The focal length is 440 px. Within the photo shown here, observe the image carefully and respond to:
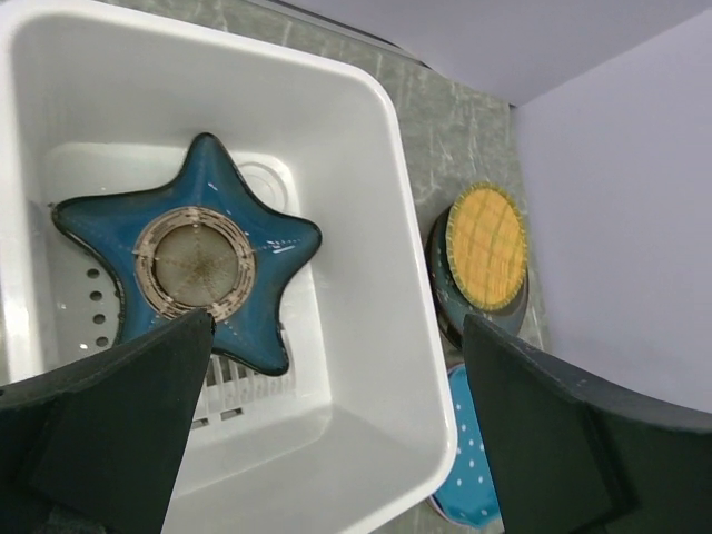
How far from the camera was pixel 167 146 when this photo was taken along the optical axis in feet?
1.299

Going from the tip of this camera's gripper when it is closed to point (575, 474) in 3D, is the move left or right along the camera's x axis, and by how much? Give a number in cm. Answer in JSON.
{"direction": "right", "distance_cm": 4.3}

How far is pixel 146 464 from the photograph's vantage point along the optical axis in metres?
0.103

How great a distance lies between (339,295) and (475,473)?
0.316m

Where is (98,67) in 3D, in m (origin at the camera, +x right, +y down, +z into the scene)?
(-0.170, -0.134, 0.285)

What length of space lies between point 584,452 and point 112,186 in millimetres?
396

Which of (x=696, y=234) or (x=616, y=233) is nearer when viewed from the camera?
(x=696, y=234)

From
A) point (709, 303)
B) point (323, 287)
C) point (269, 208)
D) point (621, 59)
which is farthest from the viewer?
point (621, 59)

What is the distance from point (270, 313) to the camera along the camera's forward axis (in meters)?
0.392

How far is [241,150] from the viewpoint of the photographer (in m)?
0.438

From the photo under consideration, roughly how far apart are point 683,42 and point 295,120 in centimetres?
62.8

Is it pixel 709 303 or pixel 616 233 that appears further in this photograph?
pixel 616 233

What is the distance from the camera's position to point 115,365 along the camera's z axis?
9.3 centimetres

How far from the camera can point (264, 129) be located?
0.412 metres

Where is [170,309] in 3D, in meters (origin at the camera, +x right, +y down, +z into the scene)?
(-0.156, 0.034, 0.369)

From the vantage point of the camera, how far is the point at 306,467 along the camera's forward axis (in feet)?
1.252

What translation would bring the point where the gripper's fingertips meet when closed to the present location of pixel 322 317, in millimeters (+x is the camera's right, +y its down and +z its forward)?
(-28, 33, 314)

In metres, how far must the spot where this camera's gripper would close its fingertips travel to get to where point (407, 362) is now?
0.236

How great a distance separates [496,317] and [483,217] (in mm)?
144

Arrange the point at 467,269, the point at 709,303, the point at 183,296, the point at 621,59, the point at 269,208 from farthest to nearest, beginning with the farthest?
the point at 621,59 → the point at 709,303 → the point at 467,269 → the point at 269,208 → the point at 183,296

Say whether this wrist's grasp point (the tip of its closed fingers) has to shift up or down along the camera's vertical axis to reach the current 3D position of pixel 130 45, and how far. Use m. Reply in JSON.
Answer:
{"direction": "up", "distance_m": 0.160}

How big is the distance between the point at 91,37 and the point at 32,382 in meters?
0.257

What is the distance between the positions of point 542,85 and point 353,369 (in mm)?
657

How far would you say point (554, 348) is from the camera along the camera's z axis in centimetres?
78.4

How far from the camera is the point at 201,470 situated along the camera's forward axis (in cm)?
37.2

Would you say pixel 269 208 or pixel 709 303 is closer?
pixel 269 208

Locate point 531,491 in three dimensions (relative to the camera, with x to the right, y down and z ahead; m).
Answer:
(0.037, 0.046, 0.090)
